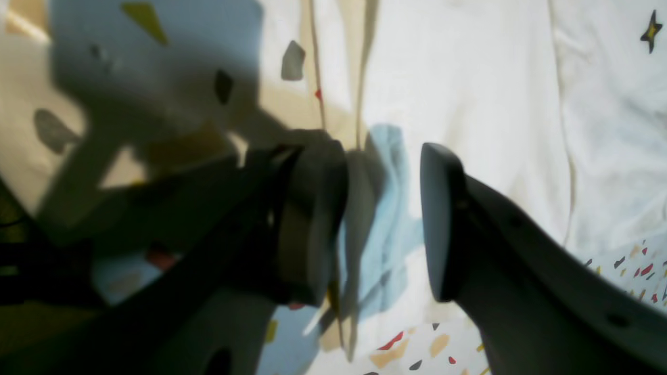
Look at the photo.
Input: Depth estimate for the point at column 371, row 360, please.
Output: It's roughly 17.2 cm from the lens.
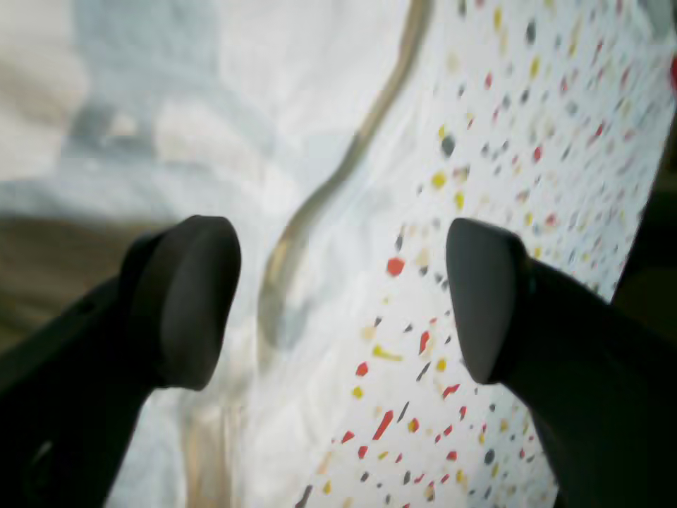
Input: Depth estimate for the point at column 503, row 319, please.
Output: It's roughly 8.2 cm from the lens.
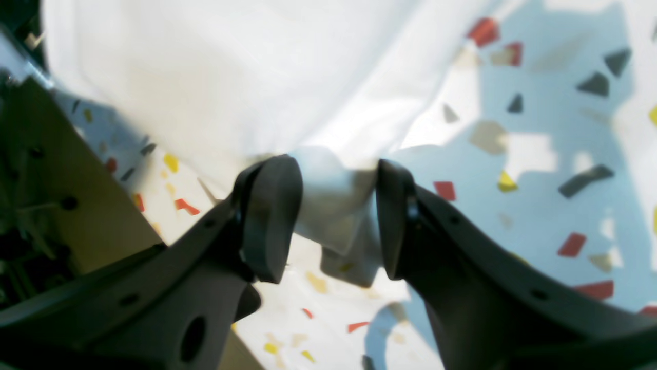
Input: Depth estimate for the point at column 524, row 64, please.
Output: It's roughly 9.9 cm from the lens.
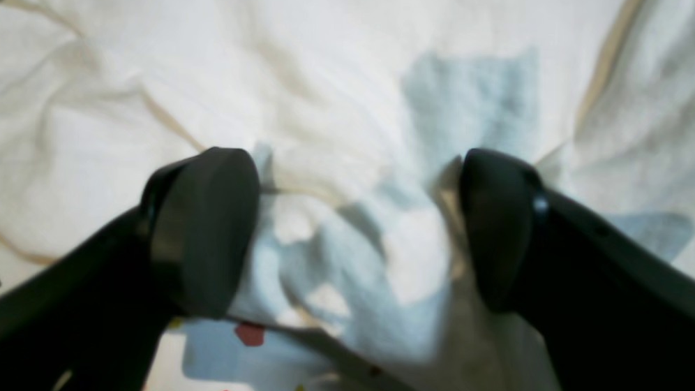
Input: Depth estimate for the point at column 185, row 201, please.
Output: It's roughly 7.6 cm from the lens.
